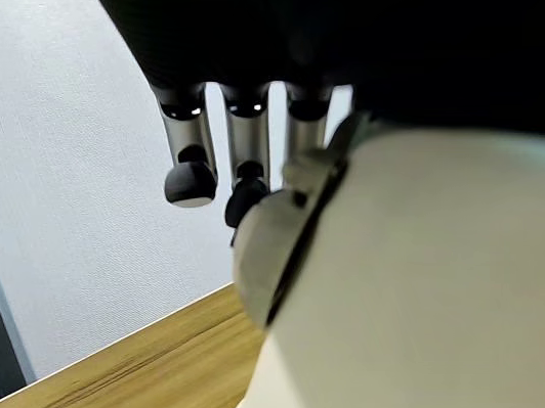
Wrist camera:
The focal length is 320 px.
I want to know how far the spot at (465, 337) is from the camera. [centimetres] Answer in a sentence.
The camera is 7.3cm from the spot at (465, 337).
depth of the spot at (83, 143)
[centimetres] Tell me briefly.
Roughly 52.8cm from the viewpoint.
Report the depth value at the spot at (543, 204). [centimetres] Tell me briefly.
Estimated at 6.3cm.
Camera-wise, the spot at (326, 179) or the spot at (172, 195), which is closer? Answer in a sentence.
The spot at (326, 179) is closer to the camera.
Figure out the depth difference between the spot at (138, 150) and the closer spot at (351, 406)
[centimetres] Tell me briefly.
Roughly 44.6cm.
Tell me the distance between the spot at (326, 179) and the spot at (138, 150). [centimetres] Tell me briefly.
About 51.7cm, straight-line.
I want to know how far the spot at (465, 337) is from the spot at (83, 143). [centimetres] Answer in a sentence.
It comes to 57.8cm.
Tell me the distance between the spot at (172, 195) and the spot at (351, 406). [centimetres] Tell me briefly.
Around 11.1cm, point to point.
